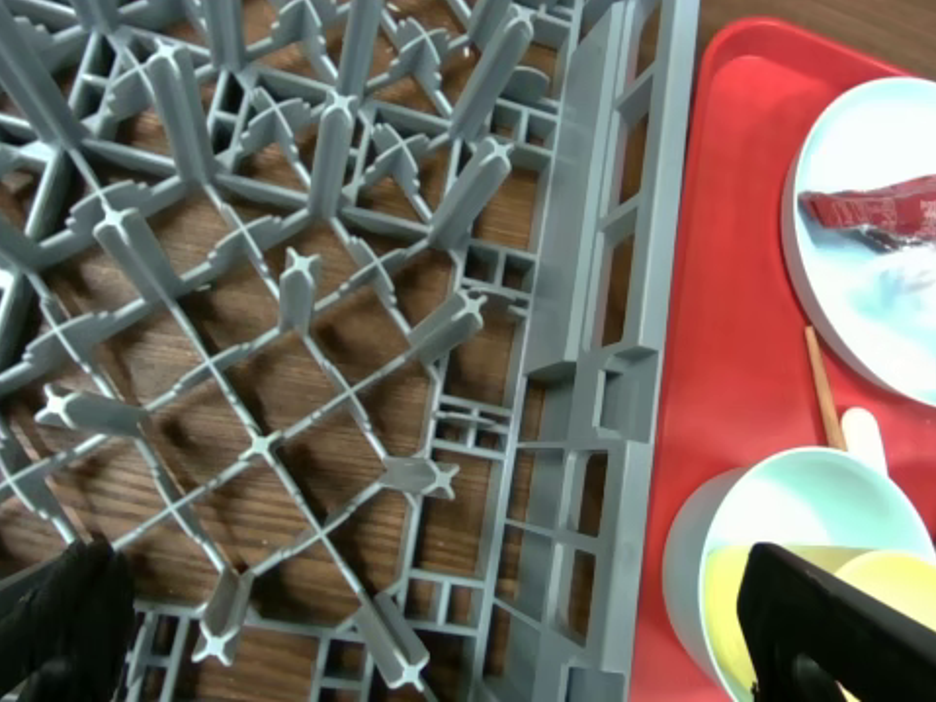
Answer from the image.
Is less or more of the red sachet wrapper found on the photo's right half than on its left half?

more

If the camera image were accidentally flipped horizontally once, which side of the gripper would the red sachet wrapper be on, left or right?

left

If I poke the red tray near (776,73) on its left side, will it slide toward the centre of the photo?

no

